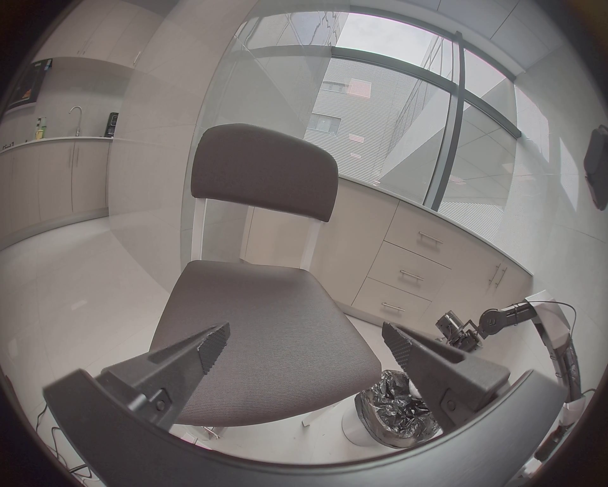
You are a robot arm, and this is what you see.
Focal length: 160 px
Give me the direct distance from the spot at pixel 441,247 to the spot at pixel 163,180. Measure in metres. Looks like 1.348 m.
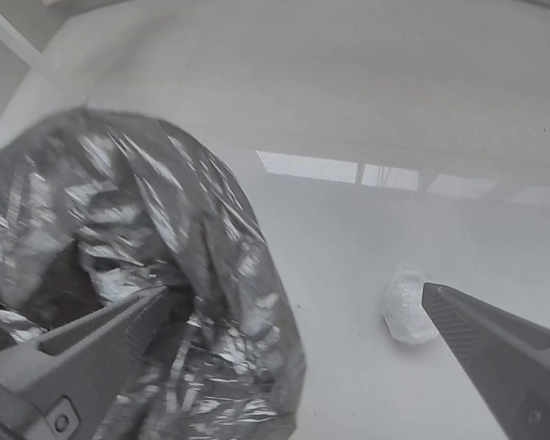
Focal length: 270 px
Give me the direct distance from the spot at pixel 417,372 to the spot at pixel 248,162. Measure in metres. Looks like 0.354 m.
